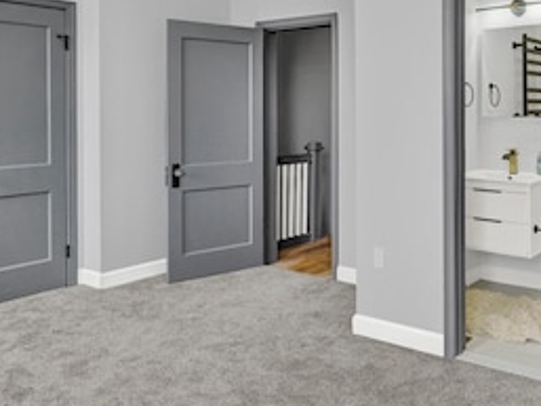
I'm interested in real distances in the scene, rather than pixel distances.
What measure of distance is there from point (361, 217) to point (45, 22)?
2.78 m

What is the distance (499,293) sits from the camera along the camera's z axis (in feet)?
13.3

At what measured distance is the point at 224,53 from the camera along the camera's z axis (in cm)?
502

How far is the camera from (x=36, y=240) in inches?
192

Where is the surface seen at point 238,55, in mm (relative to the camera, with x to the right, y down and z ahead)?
(-237, -1241, 5083)

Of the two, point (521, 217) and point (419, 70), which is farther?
point (521, 217)

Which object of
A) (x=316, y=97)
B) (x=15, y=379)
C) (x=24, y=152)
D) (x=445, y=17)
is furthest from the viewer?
(x=316, y=97)

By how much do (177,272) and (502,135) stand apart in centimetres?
265

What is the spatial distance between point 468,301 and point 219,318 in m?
1.59

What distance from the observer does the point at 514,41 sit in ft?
12.9

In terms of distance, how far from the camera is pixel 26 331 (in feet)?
13.6

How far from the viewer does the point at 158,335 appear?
387 cm

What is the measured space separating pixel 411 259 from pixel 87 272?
2.68 metres

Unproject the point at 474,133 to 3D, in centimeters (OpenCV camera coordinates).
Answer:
(153, -51, 427)

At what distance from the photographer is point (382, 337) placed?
3460mm

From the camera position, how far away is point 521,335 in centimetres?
326

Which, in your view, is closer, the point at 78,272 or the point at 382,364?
the point at 382,364

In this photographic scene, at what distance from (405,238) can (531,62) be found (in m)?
1.71

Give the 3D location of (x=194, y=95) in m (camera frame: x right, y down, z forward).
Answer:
(-0.55, -0.86, 4.91)

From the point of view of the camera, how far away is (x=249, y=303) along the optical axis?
433cm

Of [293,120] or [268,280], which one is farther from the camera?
[293,120]

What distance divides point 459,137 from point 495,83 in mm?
1349

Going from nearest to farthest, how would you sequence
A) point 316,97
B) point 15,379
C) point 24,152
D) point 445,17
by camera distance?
1. point 445,17
2. point 15,379
3. point 24,152
4. point 316,97
